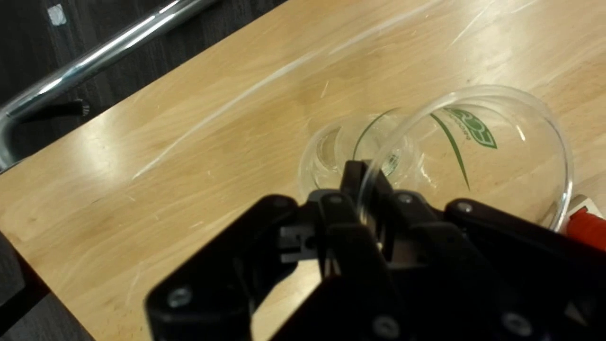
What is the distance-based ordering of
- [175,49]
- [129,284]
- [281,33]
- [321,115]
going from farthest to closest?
1. [175,49]
2. [129,284]
3. [321,115]
4. [281,33]

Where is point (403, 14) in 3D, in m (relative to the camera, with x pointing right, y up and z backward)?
(0.097, 0.153, -0.347)

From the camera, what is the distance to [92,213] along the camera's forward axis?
38.5 centimetres

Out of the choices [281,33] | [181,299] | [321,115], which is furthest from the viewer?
[321,115]

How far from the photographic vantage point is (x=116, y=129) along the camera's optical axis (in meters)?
0.363

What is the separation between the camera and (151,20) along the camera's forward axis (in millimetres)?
356

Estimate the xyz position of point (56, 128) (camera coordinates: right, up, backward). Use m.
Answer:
(-0.845, 0.129, -1.171)

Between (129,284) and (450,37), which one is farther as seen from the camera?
(129,284)

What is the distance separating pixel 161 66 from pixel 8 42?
0.504 m

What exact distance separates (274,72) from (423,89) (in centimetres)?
15.9

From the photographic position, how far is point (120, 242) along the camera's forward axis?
39.5 cm

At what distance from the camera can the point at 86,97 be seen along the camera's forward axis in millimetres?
1192

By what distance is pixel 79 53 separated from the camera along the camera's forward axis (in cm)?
117.1

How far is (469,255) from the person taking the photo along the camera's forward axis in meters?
0.092

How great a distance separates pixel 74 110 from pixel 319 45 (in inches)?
43.75

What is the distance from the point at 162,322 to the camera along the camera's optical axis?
0.078 m

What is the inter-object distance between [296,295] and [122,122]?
278 mm

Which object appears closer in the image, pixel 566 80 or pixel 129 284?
pixel 566 80

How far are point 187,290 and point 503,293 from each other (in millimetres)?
75

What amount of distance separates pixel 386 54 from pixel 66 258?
0.424 meters

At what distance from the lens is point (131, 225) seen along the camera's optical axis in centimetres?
39.1

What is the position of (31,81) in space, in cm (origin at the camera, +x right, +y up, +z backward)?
(-94.2, 29.1, -118.5)
